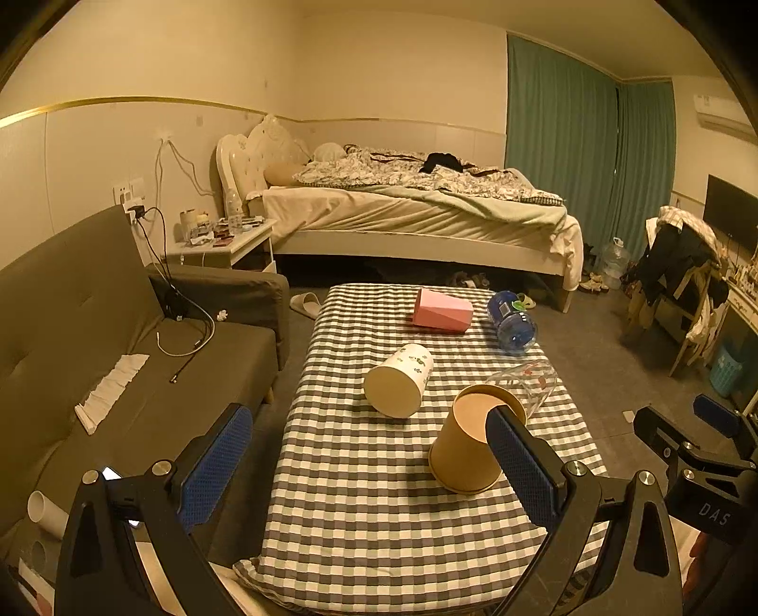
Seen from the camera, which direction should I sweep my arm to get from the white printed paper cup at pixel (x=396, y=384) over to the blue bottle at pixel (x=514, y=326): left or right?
right
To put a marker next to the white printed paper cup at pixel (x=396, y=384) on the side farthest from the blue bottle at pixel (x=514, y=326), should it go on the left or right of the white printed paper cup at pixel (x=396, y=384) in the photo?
left
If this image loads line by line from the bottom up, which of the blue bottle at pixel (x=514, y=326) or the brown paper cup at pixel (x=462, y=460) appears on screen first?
the brown paper cup
